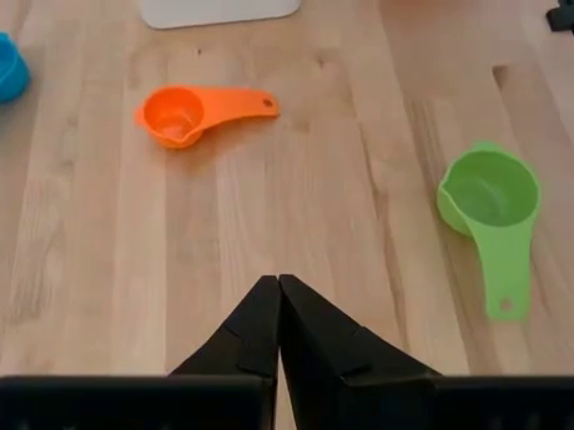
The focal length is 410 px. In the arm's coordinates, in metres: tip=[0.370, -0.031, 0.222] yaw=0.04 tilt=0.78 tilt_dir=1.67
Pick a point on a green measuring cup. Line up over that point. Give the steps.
Green measuring cup: at (488, 191)
Spot straight below the gripper: (277, 373)
Gap right in the image ≈ 0.187 m
Gap up in the image ≈ 0.145 m
Image right, in the arm's axes = (cos(yaw), sin(yaw)) = (cos(0.04), sin(0.04)) = (0.999, 0.040)
Image up, in the arm's axes = (-sin(yaw), cos(yaw)) = (-0.040, 0.999)
Move = gap right * image right + gap up * image up = 0.187 * (0.999, 0.040) + 0.145 * (-0.040, 0.999) = (0.181, 0.152) m
Target = tip + move = (0.370, -0.031) + (0.181, 0.152) = (0.551, 0.121) m
Length of the move = sqrt(0.181^2 + 0.152^2) = 0.236 m
Already lined up (within 0.02 m)? 0.236 >= 0.02, so no
